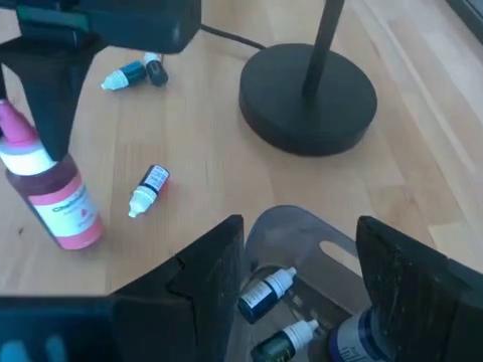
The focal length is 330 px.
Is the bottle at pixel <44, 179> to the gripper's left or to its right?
Left, as far as I can tell.
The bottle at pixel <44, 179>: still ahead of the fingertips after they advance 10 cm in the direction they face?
no
